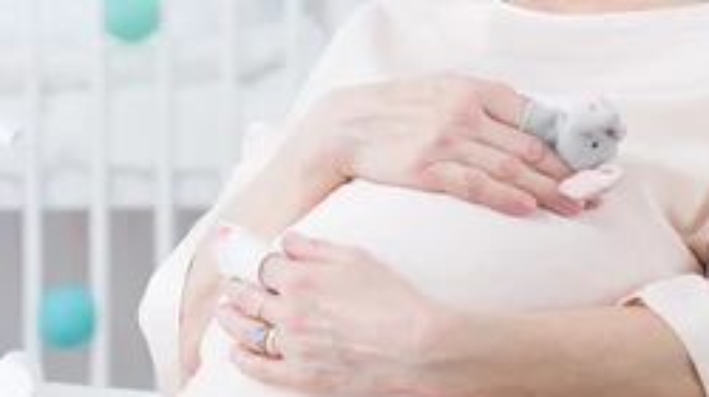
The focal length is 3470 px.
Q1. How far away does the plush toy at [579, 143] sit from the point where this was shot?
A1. 7.5 ft

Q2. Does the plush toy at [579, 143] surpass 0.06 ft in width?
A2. yes

